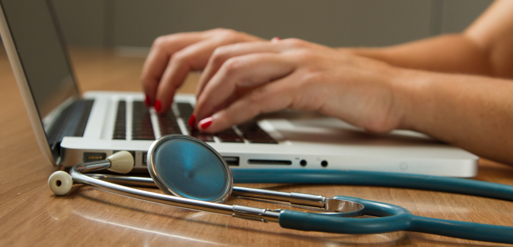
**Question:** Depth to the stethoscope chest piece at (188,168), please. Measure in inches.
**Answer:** 10.3 inches

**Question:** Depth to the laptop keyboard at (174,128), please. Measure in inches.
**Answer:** 14.9 inches

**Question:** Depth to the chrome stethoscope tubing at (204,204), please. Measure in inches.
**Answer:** 9.5 inches

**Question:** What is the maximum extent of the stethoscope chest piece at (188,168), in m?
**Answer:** 0.043 metres

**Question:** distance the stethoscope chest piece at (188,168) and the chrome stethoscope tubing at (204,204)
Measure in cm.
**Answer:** 2.8 centimetres

